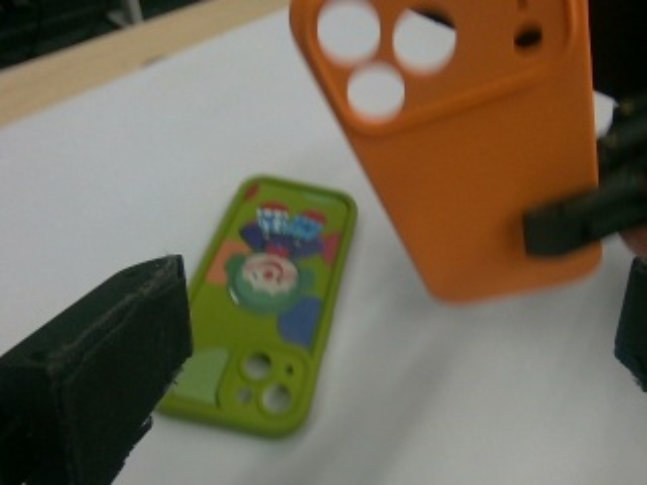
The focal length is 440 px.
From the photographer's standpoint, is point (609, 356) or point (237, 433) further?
point (609, 356)

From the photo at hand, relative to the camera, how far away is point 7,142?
300 millimetres

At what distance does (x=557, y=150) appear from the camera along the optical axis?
0.134m

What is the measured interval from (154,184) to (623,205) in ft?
0.841

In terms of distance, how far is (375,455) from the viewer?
0.196 metres

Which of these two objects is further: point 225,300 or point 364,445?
point 225,300

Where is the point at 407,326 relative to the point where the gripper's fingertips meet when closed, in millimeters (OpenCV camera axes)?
(26, 38, 125)

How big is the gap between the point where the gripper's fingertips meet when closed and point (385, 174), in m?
0.046

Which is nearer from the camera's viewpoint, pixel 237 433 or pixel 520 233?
pixel 520 233

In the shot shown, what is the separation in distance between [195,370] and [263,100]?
22.9 centimetres

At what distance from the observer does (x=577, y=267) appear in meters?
0.169

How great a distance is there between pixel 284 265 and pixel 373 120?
0.127 metres

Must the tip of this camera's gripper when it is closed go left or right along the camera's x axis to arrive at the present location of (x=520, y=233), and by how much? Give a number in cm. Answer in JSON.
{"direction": "right", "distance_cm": 5.4}

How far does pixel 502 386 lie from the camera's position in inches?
8.63

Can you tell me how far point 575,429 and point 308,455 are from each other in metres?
0.133

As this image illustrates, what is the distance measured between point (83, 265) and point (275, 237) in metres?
0.103

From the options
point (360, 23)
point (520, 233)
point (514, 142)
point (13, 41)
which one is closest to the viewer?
point (514, 142)

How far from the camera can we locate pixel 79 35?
1.627 metres

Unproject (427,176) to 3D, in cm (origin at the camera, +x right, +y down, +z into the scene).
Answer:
(3.5, -2.2, 14.6)

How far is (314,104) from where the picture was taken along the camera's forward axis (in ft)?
1.173

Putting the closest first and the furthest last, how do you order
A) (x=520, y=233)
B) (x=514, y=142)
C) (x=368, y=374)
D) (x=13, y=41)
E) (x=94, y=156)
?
(x=514, y=142) < (x=520, y=233) < (x=368, y=374) < (x=94, y=156) < (x=13, y=41)

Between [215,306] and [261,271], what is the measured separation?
30 millimetres

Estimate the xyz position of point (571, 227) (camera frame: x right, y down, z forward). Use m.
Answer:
(0.085, -0.005, 0.143)

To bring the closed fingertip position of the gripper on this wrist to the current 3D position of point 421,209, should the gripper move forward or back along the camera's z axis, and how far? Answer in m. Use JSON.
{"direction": "forward", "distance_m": 0.044}

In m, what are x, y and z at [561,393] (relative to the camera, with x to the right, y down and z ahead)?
(0.125, 0.079, 0.219)

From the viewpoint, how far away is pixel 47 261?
0.813 ft

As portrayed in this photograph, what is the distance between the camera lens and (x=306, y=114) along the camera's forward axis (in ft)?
1.141
